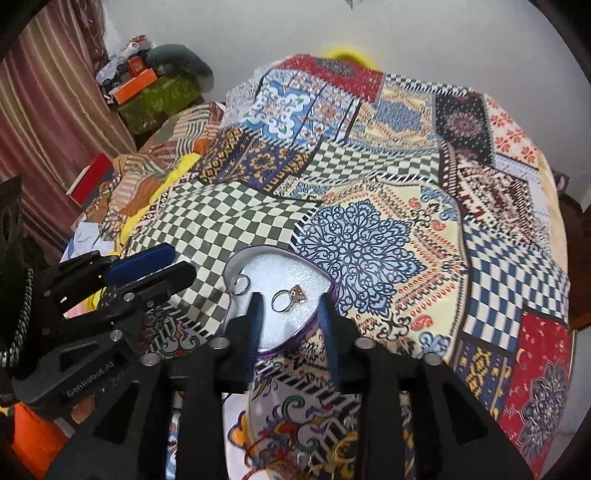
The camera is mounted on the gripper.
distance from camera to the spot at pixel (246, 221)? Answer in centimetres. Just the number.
26.4
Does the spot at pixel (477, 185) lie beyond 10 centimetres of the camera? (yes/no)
Yes.
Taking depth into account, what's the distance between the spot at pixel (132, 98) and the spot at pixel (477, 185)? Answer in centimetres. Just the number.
160.2
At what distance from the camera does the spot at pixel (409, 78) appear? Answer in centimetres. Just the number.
42.6
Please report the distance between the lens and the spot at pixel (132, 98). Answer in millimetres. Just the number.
922
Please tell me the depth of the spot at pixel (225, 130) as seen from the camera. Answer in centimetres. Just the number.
43.3
